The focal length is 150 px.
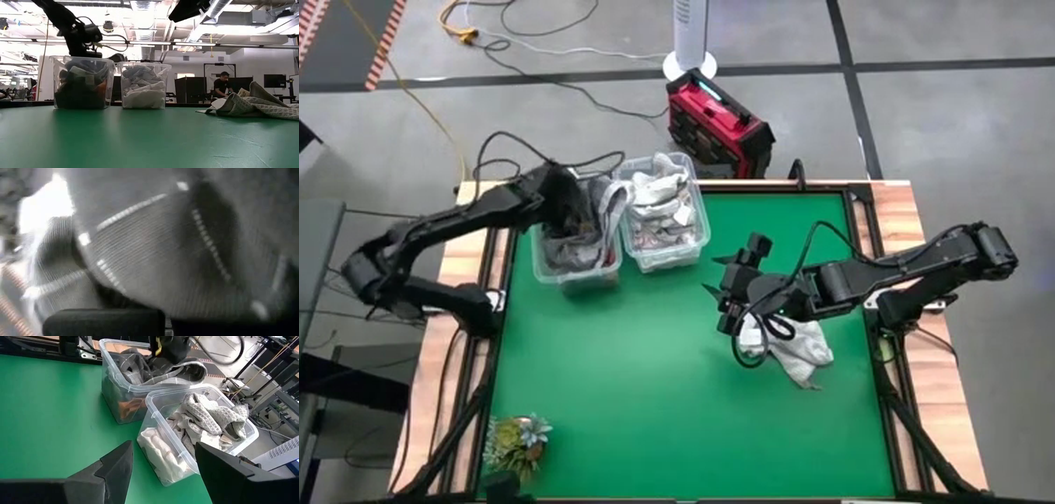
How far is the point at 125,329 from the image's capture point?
0.119ft

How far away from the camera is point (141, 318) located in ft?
0.117

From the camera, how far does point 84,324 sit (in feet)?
0.120

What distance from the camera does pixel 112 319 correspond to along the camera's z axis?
3.6 centimetres
